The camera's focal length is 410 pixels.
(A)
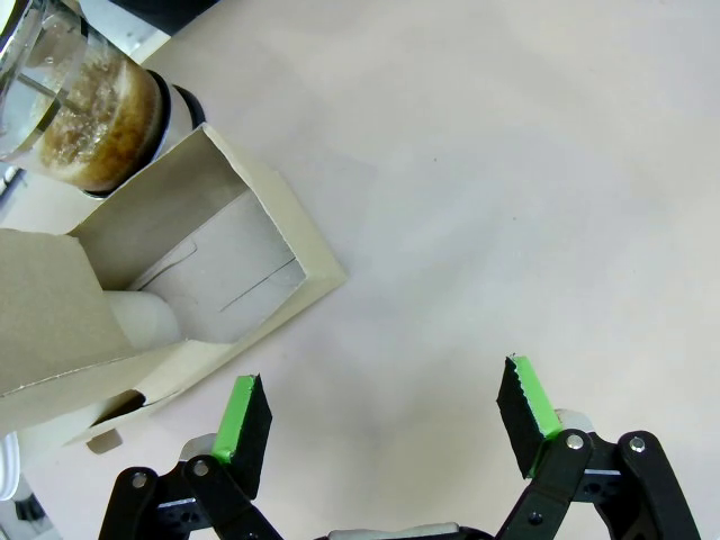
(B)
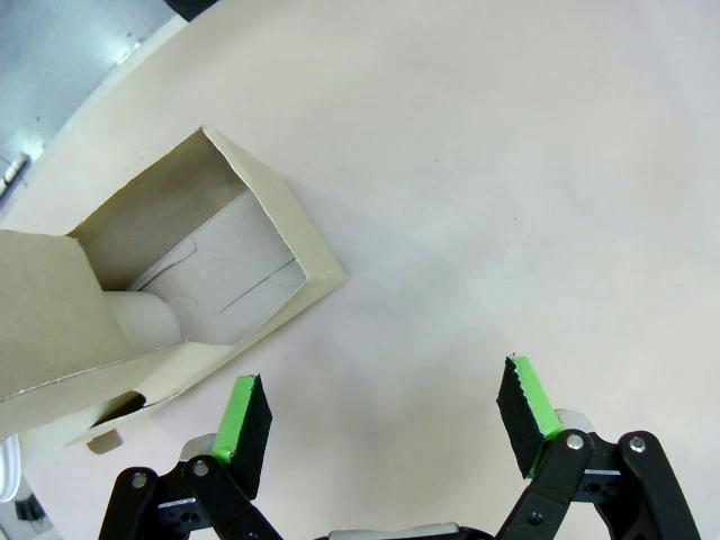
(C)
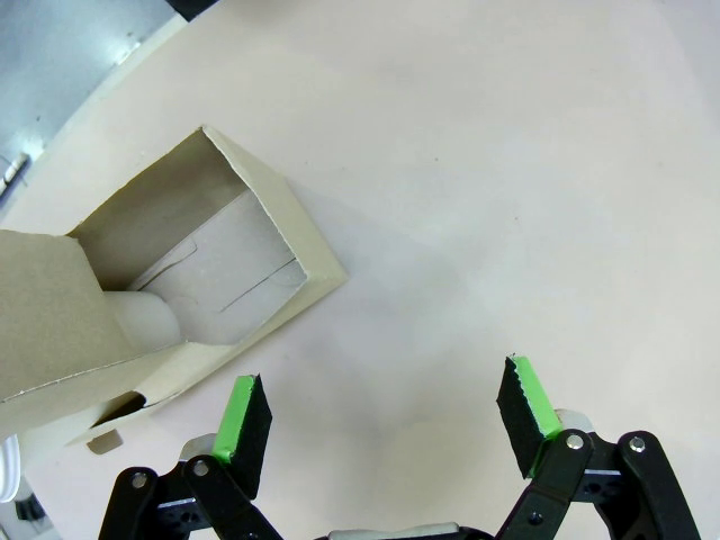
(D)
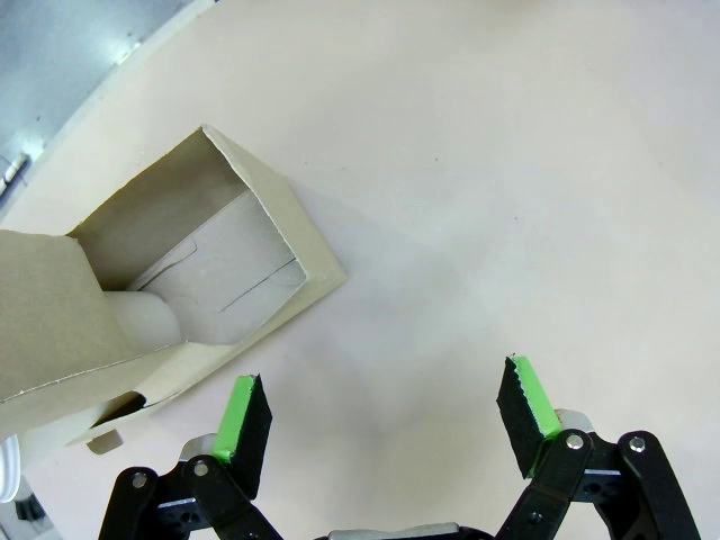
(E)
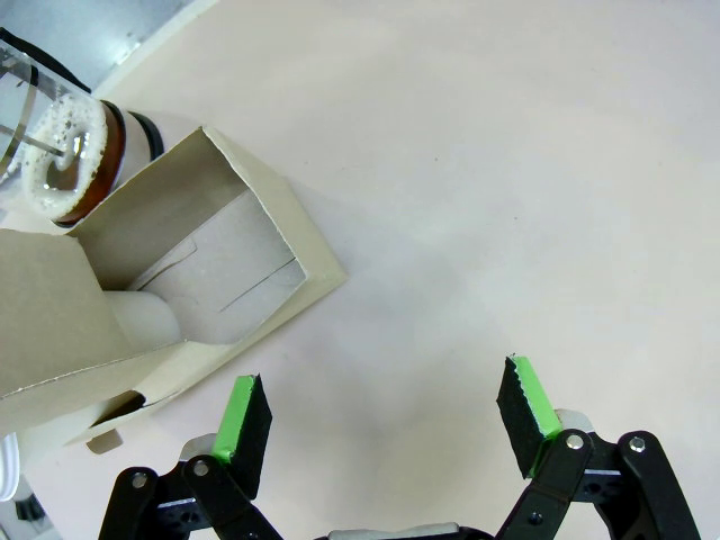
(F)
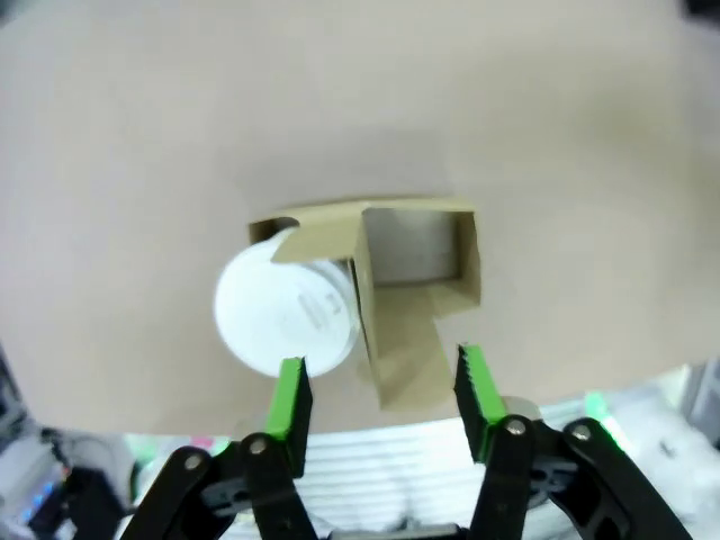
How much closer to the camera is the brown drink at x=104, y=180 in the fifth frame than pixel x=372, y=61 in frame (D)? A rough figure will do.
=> 5 cm.
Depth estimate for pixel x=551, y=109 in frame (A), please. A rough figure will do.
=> 23 cm.
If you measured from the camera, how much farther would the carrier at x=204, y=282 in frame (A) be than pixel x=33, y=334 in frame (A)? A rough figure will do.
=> 15 cm.
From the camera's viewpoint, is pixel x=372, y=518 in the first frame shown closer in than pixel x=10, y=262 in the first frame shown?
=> No.
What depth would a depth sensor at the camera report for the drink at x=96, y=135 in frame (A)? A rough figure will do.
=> 17 cm.
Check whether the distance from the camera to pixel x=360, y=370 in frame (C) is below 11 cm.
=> No.
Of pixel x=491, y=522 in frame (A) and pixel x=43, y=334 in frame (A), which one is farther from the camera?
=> Pixel x=491, y=522 in frame (A).
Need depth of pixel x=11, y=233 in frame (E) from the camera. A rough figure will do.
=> 12 cm.
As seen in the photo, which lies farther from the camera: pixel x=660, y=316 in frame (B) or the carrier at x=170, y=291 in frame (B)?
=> The carrier at x=170, y=291 in frame (B).
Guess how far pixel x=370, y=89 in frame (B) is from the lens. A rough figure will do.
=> 25 cm.
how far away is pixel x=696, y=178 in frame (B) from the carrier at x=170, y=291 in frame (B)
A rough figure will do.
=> 38 cm.
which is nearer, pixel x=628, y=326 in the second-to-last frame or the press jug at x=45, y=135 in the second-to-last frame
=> The press jug at x=45, y=135 in the second-to-last frame.
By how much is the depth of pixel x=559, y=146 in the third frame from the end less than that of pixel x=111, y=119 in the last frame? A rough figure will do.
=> 14 cm.
